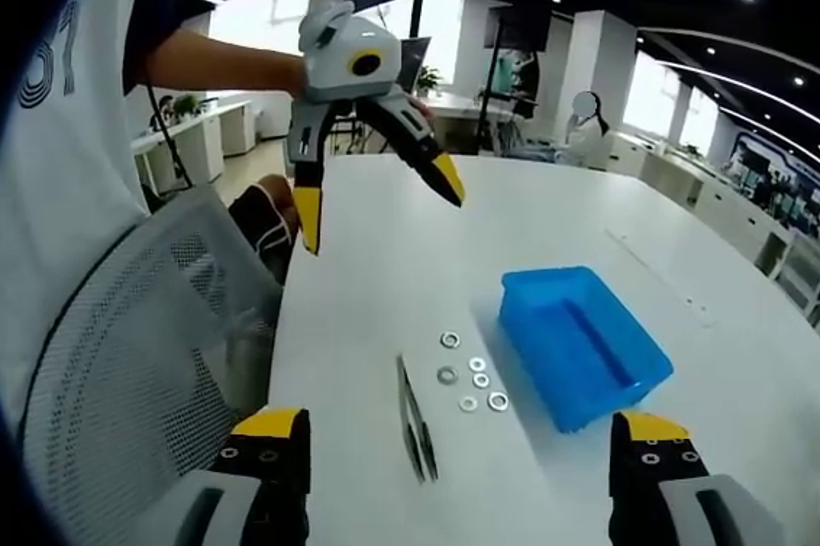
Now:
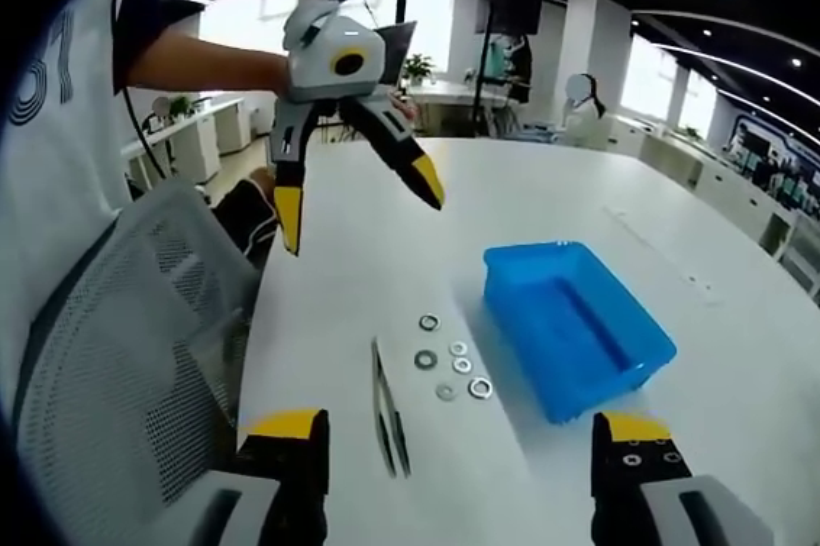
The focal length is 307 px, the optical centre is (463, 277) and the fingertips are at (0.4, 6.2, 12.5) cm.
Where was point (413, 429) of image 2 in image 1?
[439, 439]
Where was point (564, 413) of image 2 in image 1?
[572, 424]
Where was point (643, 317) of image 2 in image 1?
[644, 338]
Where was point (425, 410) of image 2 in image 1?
[449, 421]
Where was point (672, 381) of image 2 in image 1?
[671, 397]
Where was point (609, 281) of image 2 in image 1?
[613, 305]
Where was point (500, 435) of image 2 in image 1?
[516, 444]
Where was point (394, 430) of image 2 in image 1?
[422, 440]
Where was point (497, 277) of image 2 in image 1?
[513, 299]
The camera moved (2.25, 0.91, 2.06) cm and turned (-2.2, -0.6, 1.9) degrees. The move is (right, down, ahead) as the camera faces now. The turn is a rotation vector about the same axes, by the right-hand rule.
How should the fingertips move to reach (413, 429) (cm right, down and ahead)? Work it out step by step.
In image 1: (439, 439)
Lens distortion: noticeable, but triangulation still works here
With the camera's turn undone = (439, 439) rotated by (2.2, 0.6, -1.9) degrees = (448, 425)
Disparity in x = 448 − 413 = 35 px
Pixels from centre = 448 − 463 = -15 px
Depth = (focal length × move right − pixels from centre × move ahead) / disparity = (307 × 2.25 − (-15) × 2.06) / 35 = (690.75 − (-30.9)) / 35 = 721.65 / 35 = 20.6 cm
Right of the camera ≈ -3.7 cm
Down from the camera ≈ 11.3 cm
Offset = (right, down, depth) − fingertips = (-3.7, 11.3, 20.6) − (0.4, 6.2, 12.5) = (-4.1, 5.1, 8.1) cm
Between the fingers? no
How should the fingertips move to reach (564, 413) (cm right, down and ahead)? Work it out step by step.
In image 1: (572, 424)
Lens distortion: too large to triangulate
Estimated depth ≈ 19.7 cm
Right of the camera ≈ 7.3 cm
Down from the camera ≈ 9.8 cm
Offset = (right, down, depth) − fingertips = (7.3, 9.8, 19.7) − (0.4, 6.2, 12.5) = (6.9, 3.6, 7.2) cm
Between the fingers? no
